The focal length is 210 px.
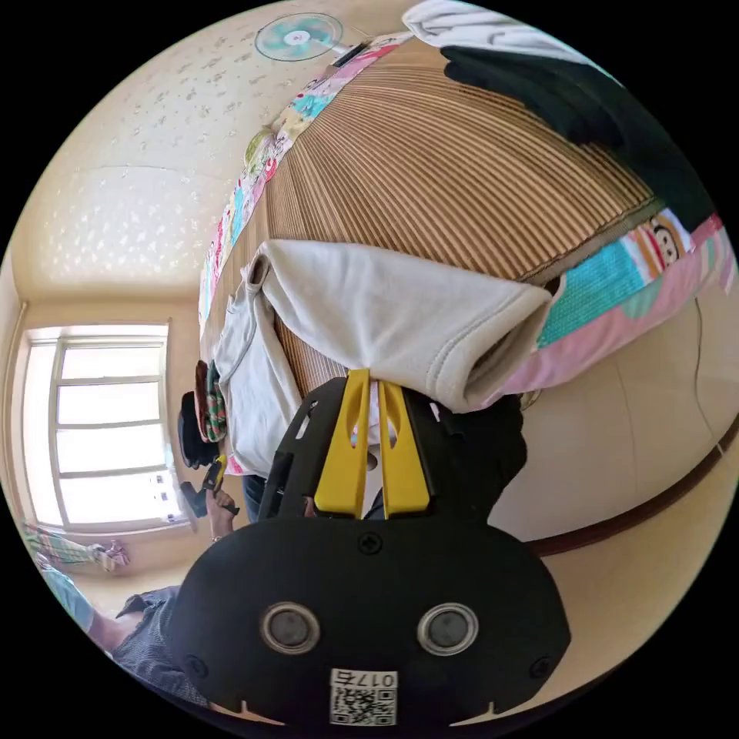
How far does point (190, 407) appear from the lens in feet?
2.54

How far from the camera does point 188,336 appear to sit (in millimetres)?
1385

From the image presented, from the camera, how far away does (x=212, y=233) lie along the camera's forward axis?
3.434 feet

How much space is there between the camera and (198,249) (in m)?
1.10

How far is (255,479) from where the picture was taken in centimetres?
56.9
